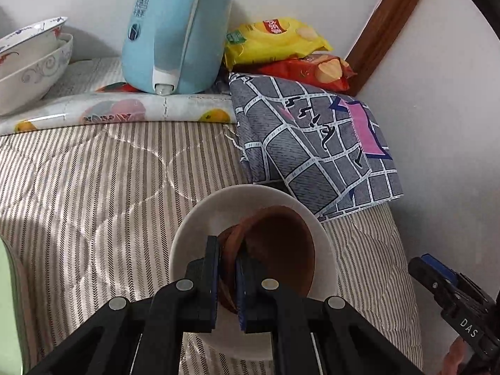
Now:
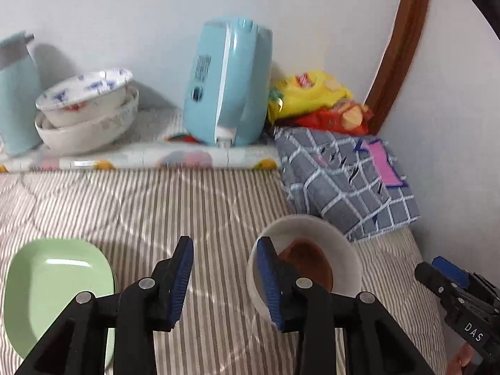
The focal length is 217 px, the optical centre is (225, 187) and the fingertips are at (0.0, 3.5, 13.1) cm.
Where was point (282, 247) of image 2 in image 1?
[229, 225]
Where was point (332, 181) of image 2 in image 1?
[301, 141]
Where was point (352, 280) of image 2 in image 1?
[322, 270]
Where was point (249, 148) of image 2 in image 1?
[195, 95]
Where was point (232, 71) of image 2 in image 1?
out of view
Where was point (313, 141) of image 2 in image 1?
[278, 91]
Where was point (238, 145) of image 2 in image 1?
[182, 92]
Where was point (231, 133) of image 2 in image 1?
[173, 76]
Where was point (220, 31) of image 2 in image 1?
out of view
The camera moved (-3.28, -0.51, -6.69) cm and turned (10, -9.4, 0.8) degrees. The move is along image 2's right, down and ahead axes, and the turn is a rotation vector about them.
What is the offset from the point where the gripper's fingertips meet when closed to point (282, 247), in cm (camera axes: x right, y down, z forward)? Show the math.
In image 1: (229, 225)
Lens distortion: too large to triangulate
Estimated depth ≈ 22.0 cm
Right of the camera ≈ 6.1 cm
Down from the camera ≈ 6.4 cm
Offset = (right, down, depth) - fingertips = (6.1, 6.4, 22.0) - (0.0, 3.5, 13.1) = (6.1, 2.9, 8.9) cm
Between the fingers? no
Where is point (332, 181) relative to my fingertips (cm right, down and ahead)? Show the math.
In image 1: (301, 141)
Lens distortion: too large to triangulate
Estimated depth ≈ 25.2 cm
Right of the camera ≈ 13.7 cm
Down from the camera ≈ -0.8 cm
Offset = (right, down, depth) - fingertips = (13.7, -0.8, 25.2) - (0.0, 3.5, 13.1) = (13.7, -4.3, 12.1) cm
Between the fingers? no
